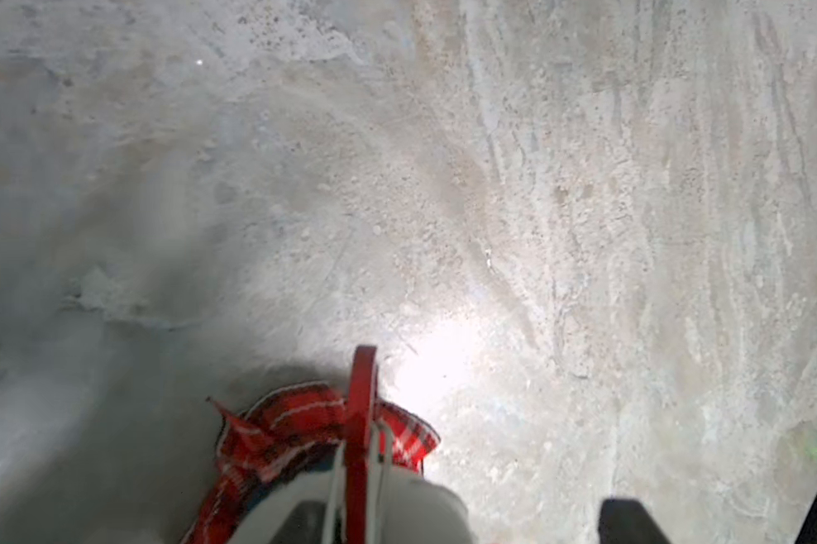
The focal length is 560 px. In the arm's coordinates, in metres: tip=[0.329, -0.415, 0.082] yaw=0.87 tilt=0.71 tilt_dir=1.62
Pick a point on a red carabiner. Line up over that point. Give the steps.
Red carabiner: at (360, 440)
Where the gripper would land: (344, 417)
Offset right in the picture ≈ -0.017 m, ignoring height (the point only appears right of the landing spot because of the viewpoint)
Offset up in the picture ≈ 0.016 m, ignoring height (the point only appears below the landing spot because of the viewpoint)
Picture right, in the arm's axes = (cos(yaw), sin(yaw)) = (cos(0.87), sin(0.87)) = (0.645, 0.764)
Picture up, in the arm's axes = (-sin(yaw), cos(yaw)) = (-0.764, 0.645)
Move = offset right · picture right + offset up · picture up = -0.017 · (0.645, 0.764) + 0.016 · (-0.764, 0.645) = (-0.023, -0.003) m
New position = tip + move = (0.329, -0.415) + (-0.023, -0.003) = (0.306, -0.418) m
Distance to move = √((-0.023)² + (-0.003)²) = 0.023 m
Lined up before moving (within 0.02 m)? 0.023 ≥ 0.02, so no
